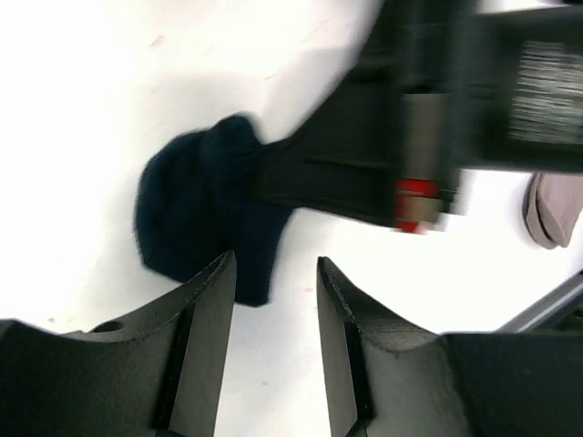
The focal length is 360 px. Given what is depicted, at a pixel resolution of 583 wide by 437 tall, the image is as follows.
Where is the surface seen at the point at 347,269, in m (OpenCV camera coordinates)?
(0.040, 0.034, 0.248)

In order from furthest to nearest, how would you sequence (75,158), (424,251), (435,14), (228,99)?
(424,251) → (228,99) → (75,158) → (435,14)

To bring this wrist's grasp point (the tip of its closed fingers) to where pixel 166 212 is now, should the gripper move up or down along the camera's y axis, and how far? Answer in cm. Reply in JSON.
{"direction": "up", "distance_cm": 2.2}

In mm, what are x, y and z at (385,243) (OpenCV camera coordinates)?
(70, 17, 263)

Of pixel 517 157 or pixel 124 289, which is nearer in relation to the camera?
pixel 517 157

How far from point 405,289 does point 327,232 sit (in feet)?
0.295

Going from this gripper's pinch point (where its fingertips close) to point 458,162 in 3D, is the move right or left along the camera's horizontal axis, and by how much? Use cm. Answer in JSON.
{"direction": "right", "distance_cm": 6.1}

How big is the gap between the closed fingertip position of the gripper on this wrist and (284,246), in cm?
7.3

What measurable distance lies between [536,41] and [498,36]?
1.1 cm

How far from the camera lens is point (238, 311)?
21.3 cm

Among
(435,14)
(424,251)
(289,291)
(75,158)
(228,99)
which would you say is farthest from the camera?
(424,251)

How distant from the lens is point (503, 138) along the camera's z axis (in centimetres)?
12.0

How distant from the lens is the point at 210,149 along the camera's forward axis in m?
0.191

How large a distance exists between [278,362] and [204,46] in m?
0.192

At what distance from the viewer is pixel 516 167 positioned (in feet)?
0.419

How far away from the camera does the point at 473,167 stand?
0.135 meters

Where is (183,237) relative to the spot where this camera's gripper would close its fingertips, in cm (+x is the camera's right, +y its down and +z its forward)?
(-5.1, -0.9, 4.2)

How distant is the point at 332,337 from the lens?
0.311 ft

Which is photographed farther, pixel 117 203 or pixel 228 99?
pixel 228 99

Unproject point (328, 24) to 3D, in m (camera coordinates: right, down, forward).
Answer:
(0.024, -0.122, 0.220)

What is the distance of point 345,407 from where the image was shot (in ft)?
0.239

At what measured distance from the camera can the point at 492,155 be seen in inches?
4.94

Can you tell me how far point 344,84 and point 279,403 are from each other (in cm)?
20.0

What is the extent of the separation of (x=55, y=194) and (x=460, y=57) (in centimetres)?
17.4

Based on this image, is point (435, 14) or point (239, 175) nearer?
point (435, 14)

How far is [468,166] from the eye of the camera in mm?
134

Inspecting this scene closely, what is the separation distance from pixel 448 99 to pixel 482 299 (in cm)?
27.4
